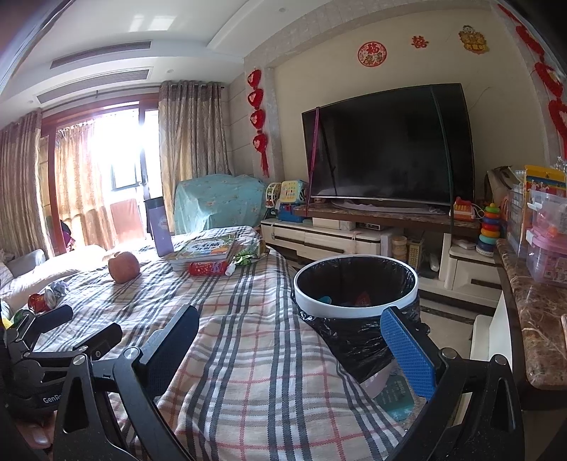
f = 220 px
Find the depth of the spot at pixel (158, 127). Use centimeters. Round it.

That's 201 cm.

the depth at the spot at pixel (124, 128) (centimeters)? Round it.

Its depth is about 229 cm.

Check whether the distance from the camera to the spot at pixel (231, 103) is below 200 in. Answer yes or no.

Yes

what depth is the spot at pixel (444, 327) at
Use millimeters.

About 764 mm from the camera.

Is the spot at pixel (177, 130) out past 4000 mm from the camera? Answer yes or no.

No

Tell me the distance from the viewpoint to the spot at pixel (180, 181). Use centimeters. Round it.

Close to 237 cm.

